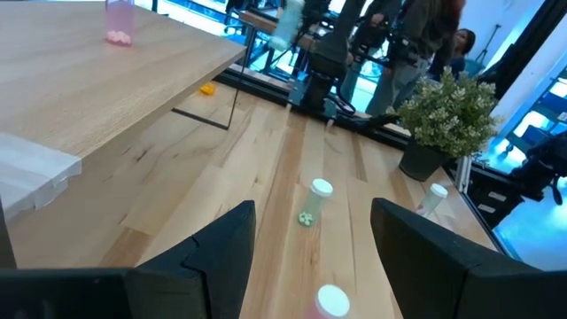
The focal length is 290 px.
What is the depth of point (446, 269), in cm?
6.4
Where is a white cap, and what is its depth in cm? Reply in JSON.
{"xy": [322, 187], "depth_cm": 35.1}
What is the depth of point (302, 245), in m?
0.349
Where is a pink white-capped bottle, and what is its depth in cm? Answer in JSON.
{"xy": [119, 12], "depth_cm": 25.7}
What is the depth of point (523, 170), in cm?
75.8
